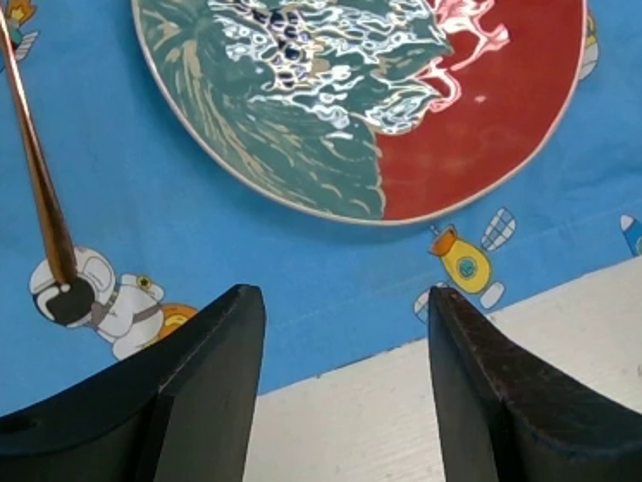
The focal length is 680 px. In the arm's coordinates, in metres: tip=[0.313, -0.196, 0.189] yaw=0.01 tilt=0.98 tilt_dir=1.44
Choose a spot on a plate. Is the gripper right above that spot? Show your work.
Plate: at (358, 2)
Spot straight below the gripper: (278, 289)
Gap right in the picture: about 0.036 m
Gap up in the picture: about 0.138 m
Picture right, in the arm's axes = (cos(yaw), sin(yaw)) = (cos(0.01), sin(0.01)) = (1.000, 0.010)
Picture up, in the arm's axes = (-sin(yaw), cos(yaw)) = (-0.010, 1.000)
Move = gap right * picture right + gap up * picture up = 0.036 * (1.000, 0.010) + 0.138 * (-0.010, 1.000) = (0.035, 0.138) m
Goal = tip + move = (0.313, -0.196) + (0.035, 0.138) = (0.348, -0.058) m
Distance to move = sqrt(0.035^2 + 0.138^2) = 0.142 m
Lined up (within 0.02 m)? 0.142 >= 0.02, so no
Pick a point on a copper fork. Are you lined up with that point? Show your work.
Copper fork: at (11, 80)
Spot straight below the gripper: (278, 289)
Gap right in the picture: about -0.119 m
Gap up in the picture: about 0.093 m
Picture right, in the arm's axes = (cos(yaw), sin(yaw)) = (cos(0.01), sin(0.01)) = (1.000, 0.010)
Picture up, in the arm's axes = (-sin(yaw), cos(yaw)) = (-0.010, 1.000)
Move = gap right * picture right + gap up * picture up = -0.119 * (1.000, 0.010) + 0.093 * (-0.010, 1.000) = (-0.120, 0.092) m
Goal = tip + move = (0.313, -0.196) + (-0.120, 0.092) = (0.193, -0.104) m
Distance to move = sqrt((-0.120)^2 + 0.092^2) = 0.151 m
Lined up (within 0.02 m)? 0.151 >= 0.02, so no
